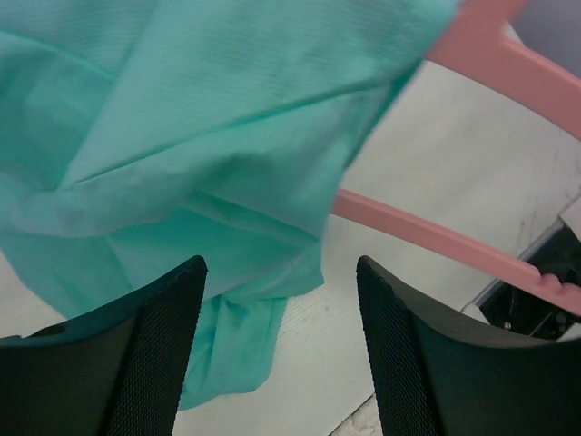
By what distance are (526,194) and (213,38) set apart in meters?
0.55

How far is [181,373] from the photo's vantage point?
0.12 meters

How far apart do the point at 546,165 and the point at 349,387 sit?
445 mm

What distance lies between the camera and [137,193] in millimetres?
128

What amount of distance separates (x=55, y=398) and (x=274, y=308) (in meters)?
0.34

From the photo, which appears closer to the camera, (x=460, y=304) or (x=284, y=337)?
(x=284, y=337)

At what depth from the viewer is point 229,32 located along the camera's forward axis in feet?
0.36

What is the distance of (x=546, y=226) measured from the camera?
52.1 centimetres

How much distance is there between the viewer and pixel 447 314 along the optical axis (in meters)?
0.09

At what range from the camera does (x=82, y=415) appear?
2.64 inches

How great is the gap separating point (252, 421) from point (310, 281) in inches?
6.45

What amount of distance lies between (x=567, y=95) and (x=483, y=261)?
0.10 m

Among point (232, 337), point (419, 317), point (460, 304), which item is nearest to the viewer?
point (419, 317)

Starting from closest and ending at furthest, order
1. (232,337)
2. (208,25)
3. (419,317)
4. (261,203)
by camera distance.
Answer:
(419,317), (208,25), (261,203), (232,337)

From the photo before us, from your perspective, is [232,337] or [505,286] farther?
[505,286]

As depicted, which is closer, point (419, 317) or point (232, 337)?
point (419, 317)

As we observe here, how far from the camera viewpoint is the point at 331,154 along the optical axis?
13.1 centimetres

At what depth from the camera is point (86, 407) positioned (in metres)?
0.07

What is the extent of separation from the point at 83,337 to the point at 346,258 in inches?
15.02

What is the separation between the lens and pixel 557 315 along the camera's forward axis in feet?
1.55

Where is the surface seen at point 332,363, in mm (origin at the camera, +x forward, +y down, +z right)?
(412, 167, 42)

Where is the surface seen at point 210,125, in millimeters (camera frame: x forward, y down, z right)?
(118, -32, -29)

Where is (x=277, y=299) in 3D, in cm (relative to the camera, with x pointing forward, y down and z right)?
(39.1, 8.7, -2.1)
